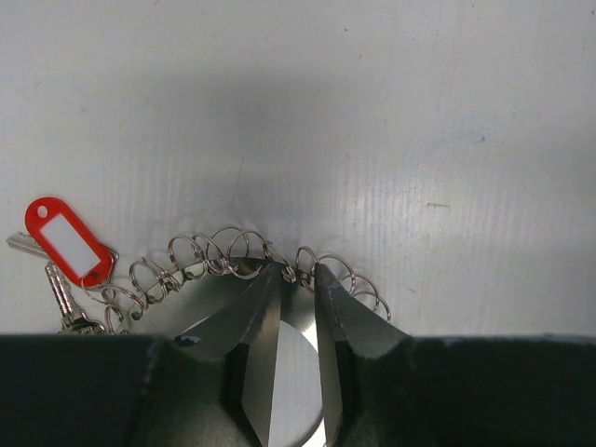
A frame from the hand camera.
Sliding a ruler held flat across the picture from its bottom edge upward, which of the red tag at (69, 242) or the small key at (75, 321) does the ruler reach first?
the small key
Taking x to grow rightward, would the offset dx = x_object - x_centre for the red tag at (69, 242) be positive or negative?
negative
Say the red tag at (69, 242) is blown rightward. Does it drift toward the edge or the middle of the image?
the middle
